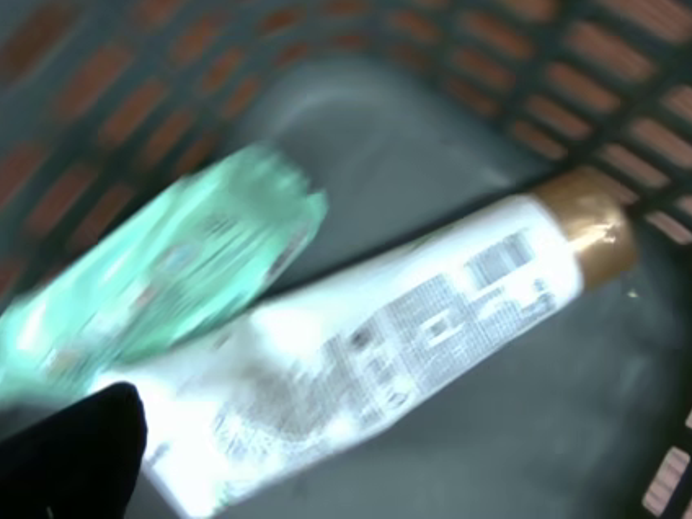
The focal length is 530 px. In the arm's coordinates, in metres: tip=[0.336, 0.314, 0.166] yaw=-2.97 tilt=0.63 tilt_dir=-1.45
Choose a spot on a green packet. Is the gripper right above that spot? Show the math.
Green packet: at (177, 271)
Spot straight below the gripper: (398, 364)
Gap right in the picture ≈ -0.085 m
Gap up in the picture ≈ 0.034 m
Picture right, in the arm's axes = (cos(yaw), sin(yaw)) = (cos(-2.97), sin(-2.97)) = (-0.985, -0.171)
Picture up, in the arm's axes = (-sin(yaw), cos(yaw)) = (0.171, -0.985)
Move = gap right × picture right + gap up × picture up = -0.085 × (-0.985, -0.171) + 0.034 × (0.171, -0.985) = (0.090, -0.019) m
Goal = tip + move = (0.336, 0.314) + (0.090, -0.019) = (0.426, 0.295) m
Distance to move = √(0.090² + (-0.019)²) = 0.092 m
Lined up (within 0.02 m)? 0.092 ≥ 0.02, so no
